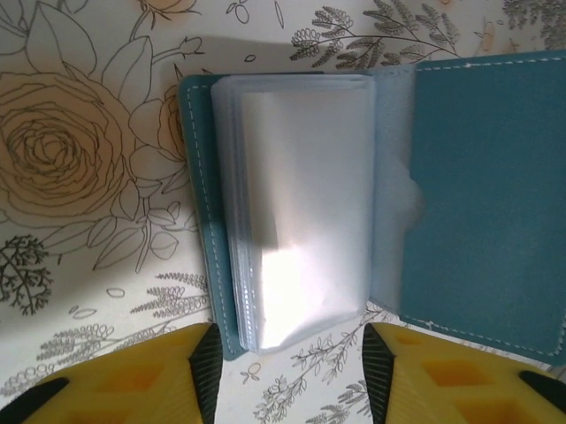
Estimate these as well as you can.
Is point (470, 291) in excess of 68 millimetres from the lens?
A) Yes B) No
A) Yes

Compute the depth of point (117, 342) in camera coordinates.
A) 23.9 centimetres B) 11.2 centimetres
B) 11.2 centimetres

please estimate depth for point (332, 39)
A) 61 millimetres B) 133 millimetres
B) 133 millimetres

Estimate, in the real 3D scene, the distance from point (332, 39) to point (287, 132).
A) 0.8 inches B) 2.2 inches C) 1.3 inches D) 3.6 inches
B) 2.2 inches

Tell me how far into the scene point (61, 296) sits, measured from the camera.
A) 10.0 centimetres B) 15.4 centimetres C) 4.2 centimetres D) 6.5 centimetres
A) 10.0 centimetres

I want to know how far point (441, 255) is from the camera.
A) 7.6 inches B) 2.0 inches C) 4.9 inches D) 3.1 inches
C) 4.9 inches

